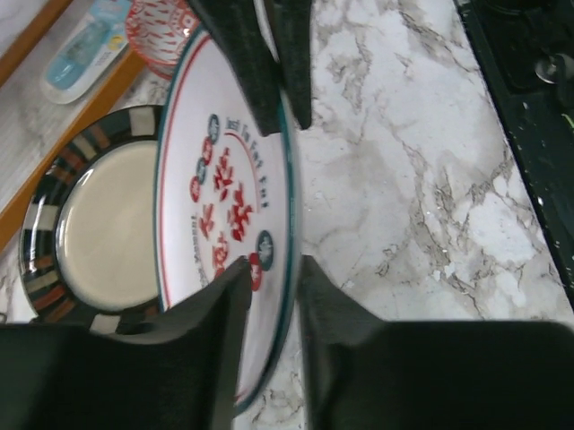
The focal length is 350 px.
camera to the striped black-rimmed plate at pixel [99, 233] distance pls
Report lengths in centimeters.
The depth is 33.2cm.
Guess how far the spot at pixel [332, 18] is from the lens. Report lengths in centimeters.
Its depth is about 36.6cm.
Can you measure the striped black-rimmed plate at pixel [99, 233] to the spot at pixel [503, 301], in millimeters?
It's about 351mm.
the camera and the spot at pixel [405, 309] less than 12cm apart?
no
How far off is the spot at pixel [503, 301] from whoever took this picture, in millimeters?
Roughly 259mm from the viewpoint.
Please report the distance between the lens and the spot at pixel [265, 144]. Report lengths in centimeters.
Close to 13.2cm.
